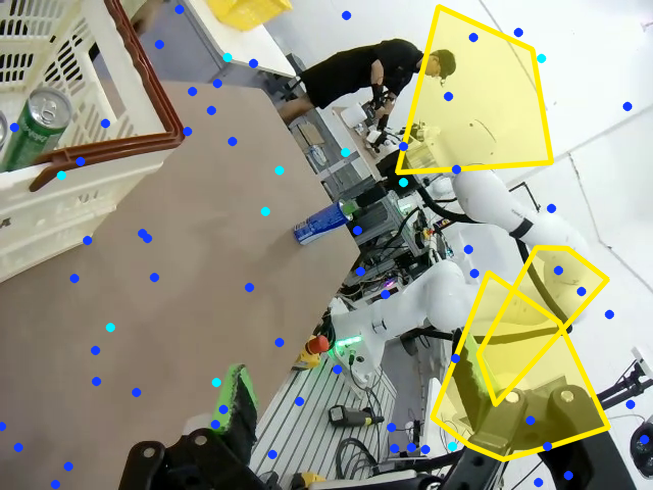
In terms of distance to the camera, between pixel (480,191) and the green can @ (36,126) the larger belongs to pixel (480,191).
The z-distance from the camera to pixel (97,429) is 30 cm.
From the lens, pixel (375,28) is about 348 cm away.
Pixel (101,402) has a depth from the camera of 32 cm.
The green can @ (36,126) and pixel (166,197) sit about 30 cm from each other.
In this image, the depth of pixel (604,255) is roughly 333 cm.
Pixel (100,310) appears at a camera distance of 37 cm.
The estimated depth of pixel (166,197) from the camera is 54 cm.
